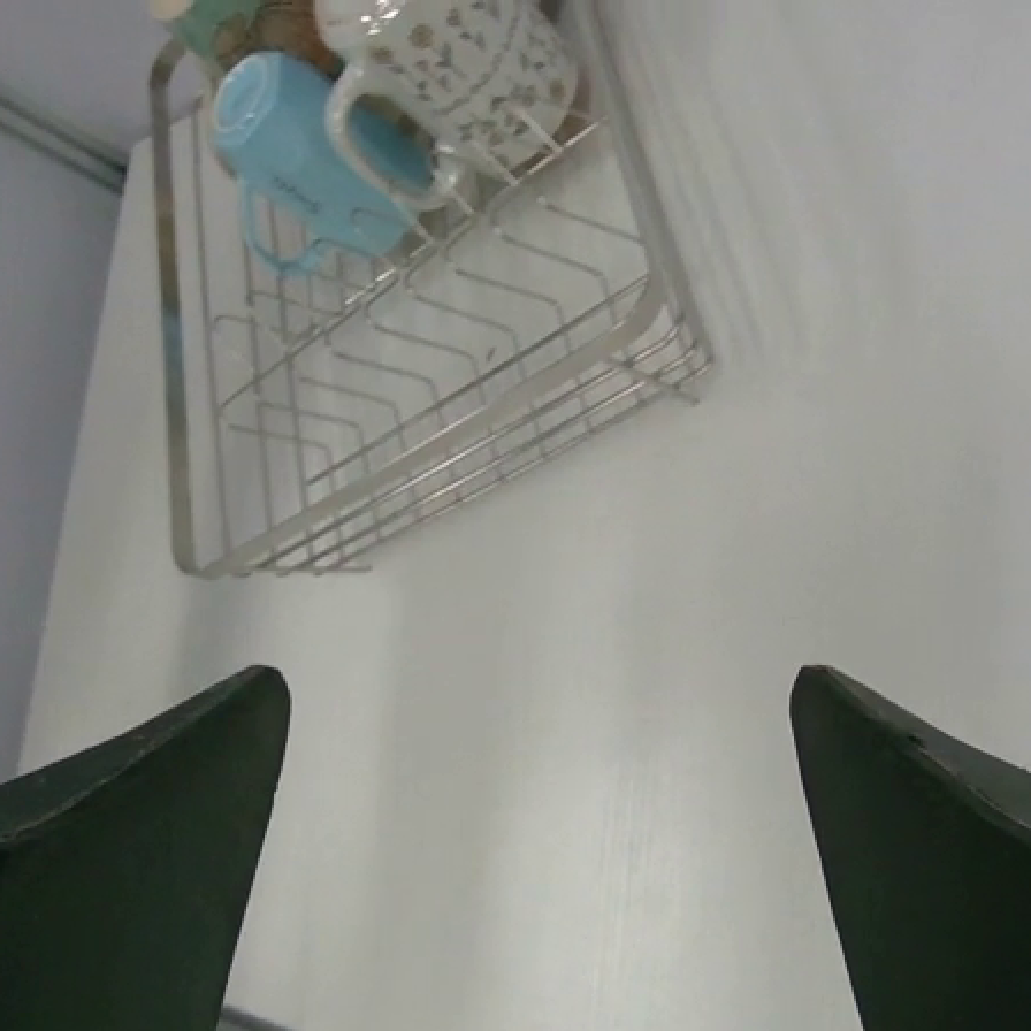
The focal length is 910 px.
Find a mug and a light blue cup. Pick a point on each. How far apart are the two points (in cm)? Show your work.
Mug: at (479, 70), depth ≈ 45.5 cm
Light blue cup: at (270, 136), depth ≈ 49.0 cm
Offset across the image ≈ 11.9 cm
Depth offset = 49.0 - 45.5 = 3.5 cm
Total distance = √(offset across the image² + depth offset²) = √(11.9² + 3.5²) = 12.4 cm
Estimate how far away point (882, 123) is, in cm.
42.3
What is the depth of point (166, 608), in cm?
68.0
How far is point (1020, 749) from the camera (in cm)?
34.1
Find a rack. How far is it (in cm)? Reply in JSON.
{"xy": [346, 401], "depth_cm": 60.3}
